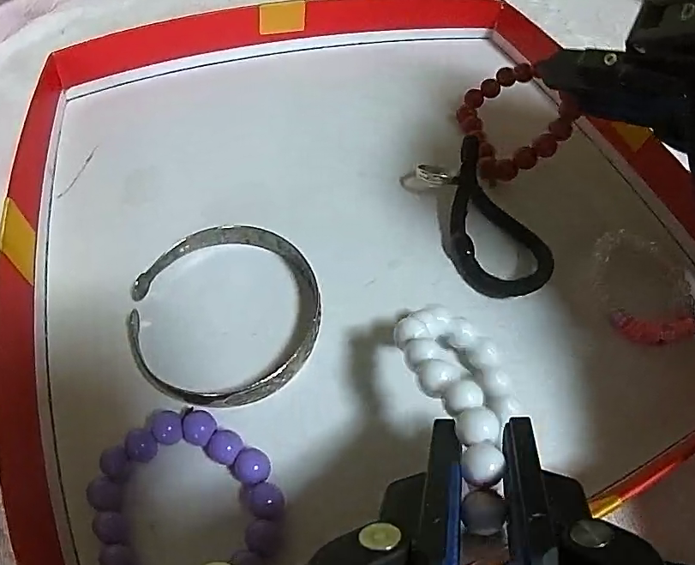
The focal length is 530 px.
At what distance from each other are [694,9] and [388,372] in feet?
0.450

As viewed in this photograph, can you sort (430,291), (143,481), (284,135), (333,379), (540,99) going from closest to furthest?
(143,481) < (333,379) < (430,291) < (284,135) < (540,99)

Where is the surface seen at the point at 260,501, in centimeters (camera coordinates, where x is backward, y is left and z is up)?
(-12.6, 2.5, -5.5)

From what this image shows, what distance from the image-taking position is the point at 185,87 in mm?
239

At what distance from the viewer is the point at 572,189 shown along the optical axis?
0.214m

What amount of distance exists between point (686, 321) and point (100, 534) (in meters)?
0.210

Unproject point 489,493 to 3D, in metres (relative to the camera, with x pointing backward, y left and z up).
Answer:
(-0.107, -0.030, -0.047)

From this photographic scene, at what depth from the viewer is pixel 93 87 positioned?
0.778ft

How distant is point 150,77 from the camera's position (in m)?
0.245

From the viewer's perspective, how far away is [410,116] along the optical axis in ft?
0.768

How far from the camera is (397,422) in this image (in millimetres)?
146

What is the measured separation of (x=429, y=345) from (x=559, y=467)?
0.179 ft

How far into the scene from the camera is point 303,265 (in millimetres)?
171

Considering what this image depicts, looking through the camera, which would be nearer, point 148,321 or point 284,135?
point 148,321

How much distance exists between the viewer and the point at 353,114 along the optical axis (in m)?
0.231

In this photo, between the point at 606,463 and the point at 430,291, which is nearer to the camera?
the point at 606,463

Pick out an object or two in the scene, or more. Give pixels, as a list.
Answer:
- red-rimmed tray [24,191]
- dark red bead bracelet [525,123]
- white bead bracelet [452,367]

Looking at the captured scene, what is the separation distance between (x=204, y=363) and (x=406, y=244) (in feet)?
0.267
